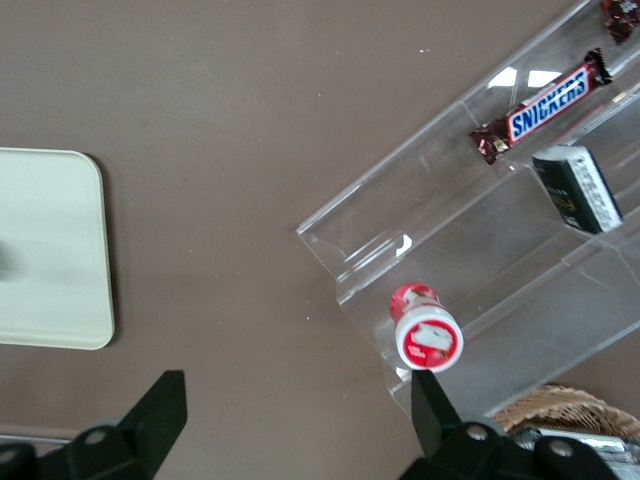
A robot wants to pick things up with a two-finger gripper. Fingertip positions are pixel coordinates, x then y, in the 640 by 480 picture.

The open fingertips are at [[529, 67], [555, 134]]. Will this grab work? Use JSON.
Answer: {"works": true}

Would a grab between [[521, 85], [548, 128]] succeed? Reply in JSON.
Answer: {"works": true}

